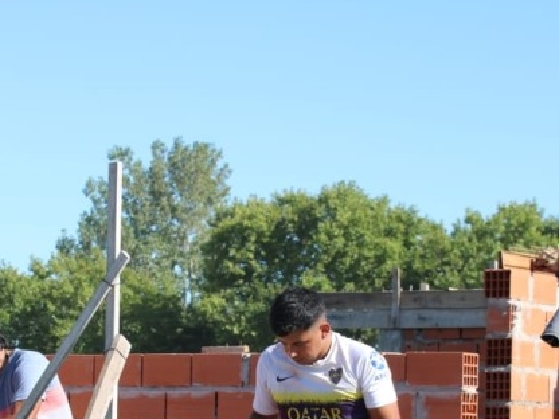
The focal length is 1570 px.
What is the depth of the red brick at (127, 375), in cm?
1033.6
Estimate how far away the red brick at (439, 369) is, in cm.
933.6
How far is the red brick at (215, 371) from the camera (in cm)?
1009.4
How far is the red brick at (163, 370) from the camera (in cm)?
1019.5
